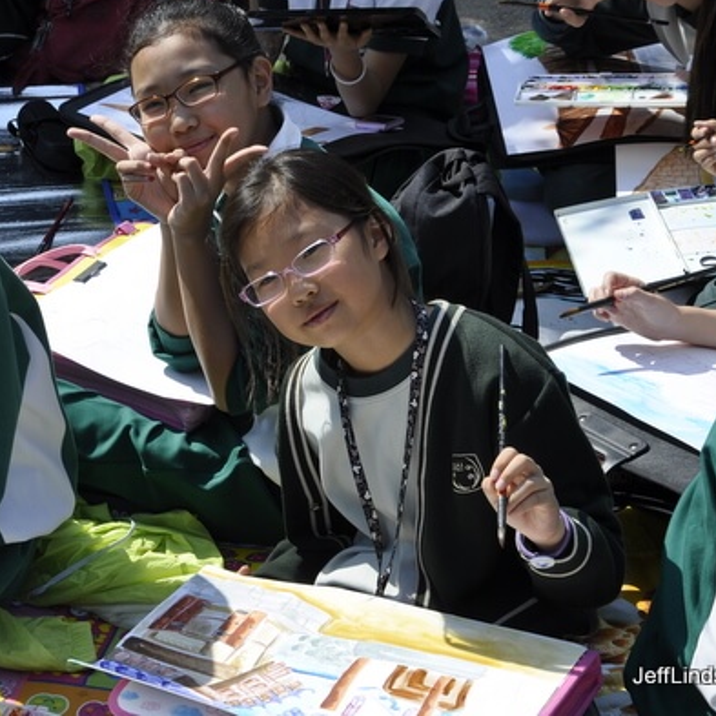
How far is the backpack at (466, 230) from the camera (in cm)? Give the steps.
Opposite edges: (462, 147), (523, 332)
Real size ≈ 35.5 cm
Apparent size = √((523 - 462)² + (332 - 147)²) = 195 px
Focal length ≈ 1650 px
Distance = focal length × real size / apparent size = 1650 × 35.5 / 195 = 300.4 cm
